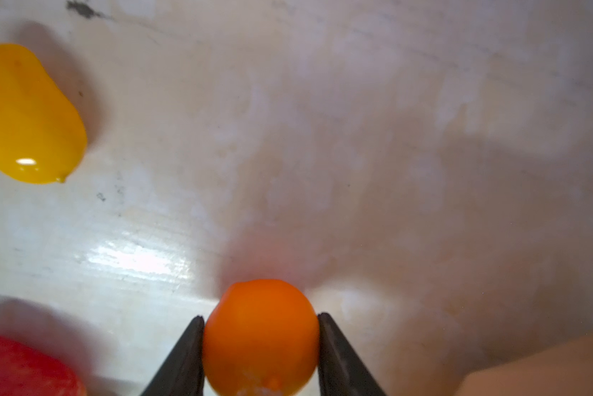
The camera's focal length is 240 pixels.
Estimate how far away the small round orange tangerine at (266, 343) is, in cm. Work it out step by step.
Physical span ~ 4.0 cm
Edges: (203, 343), (318, 343)
Span in the image = 318 - 203 = 115 px
Depth = focal length * physical span / span in the image = 240 * 4.0 / 115 = 8.3 cm
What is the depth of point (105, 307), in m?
0.10
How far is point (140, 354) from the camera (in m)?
0.11
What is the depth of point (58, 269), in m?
0.10
